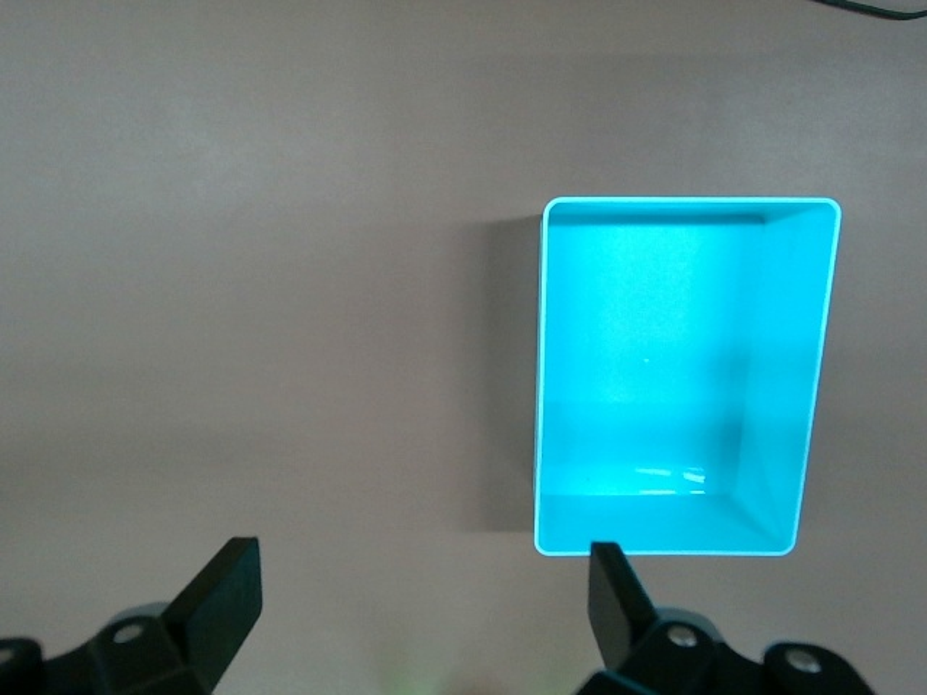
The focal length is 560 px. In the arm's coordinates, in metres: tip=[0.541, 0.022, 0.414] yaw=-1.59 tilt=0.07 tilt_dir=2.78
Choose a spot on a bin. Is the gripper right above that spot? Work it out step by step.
Bin: pixel (811, 377)
Where the gripper would land: (462, 333)
Error right in the image ≈ 0.306 m
Error up in the image ≈ -0.026 m
Image right, in the arm's axes = (cos(yaw), sin(yaw)) = (cos(-1.59), sin(-1.59)) = (-0.019, -1.000)
Image up, in the arm's axes = (-sin(yaw), cos(yaw)) = (1.000, -0.019)
Move = error right × image right + error up × image up = 0.306 × (-0.019, -1.000) + (-0.026) × (1.000, -0.019) = (-0.032, -0.306) m
Goal = tip + move = (0.541, 0.022) + (-0.032, -0.306) = (0.509, -0.284) m
Length of the move = √((-0.032)² + (-0.306)²) = 0.308 m
Lined up (within 0.02 m)? 0.308 ≥ 0.02, so no
